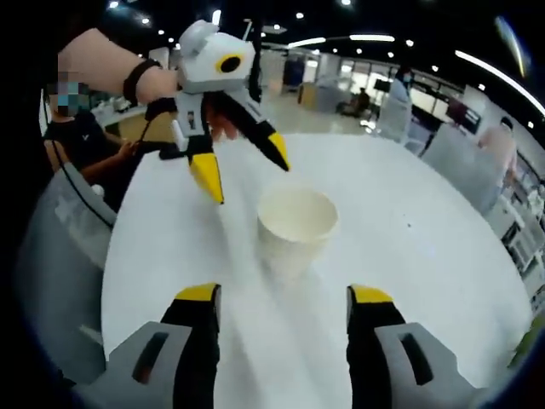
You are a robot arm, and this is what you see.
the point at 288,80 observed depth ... 4.51 m
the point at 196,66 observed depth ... 0.12 m
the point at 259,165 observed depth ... 0.43 m
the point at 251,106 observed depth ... 0.20 m
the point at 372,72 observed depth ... 3.61 m
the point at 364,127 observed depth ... 4.14 m
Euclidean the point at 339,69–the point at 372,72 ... 1.00 m
